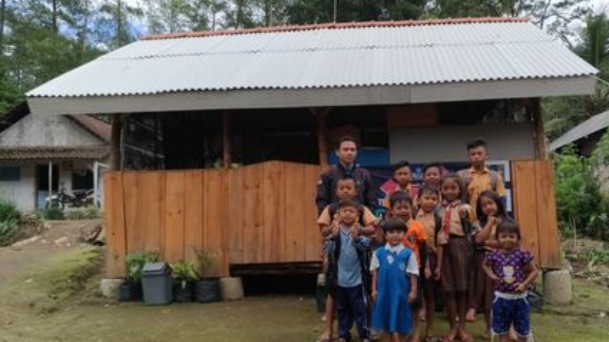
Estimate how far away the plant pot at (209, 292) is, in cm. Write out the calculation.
Edges: (194, 290), (220, 290)
True span: about 30.2 cm
Apparent span = 220 - 194 = 26 px
Focal length: about 620 px
Distance from the camera = focal length * true span / apparent span = 620 * 30.2 / 26 = 720.2 cm
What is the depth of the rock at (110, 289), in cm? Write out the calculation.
Edges: (100, 281), (123, 281)
True span: about 27.4 cm
Apparent span = 123 - 100 = 23 px
Distance from the camera = focal length * true span / apparent span = 620 * 27.4 / 23 = 738.6 cm
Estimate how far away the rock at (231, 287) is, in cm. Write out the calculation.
Edges: (220, 288), (243, 288)
True span: about 27.7 cm
Apparent span = 243 - 220 = 23 px
Distance from the camera = focal length * true span / apparent span = 620 * 27.7 / 23 = 746.7 cm
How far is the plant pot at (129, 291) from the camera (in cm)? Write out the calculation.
Edges: (118, 290), (141, 290)
True span: about 27.3 cm
Apparent span = 141 - 118 = 23 px
Distance from the camera = focal length * true span / apparent span = 620 * 27.3 / 23 = 735.9 cm
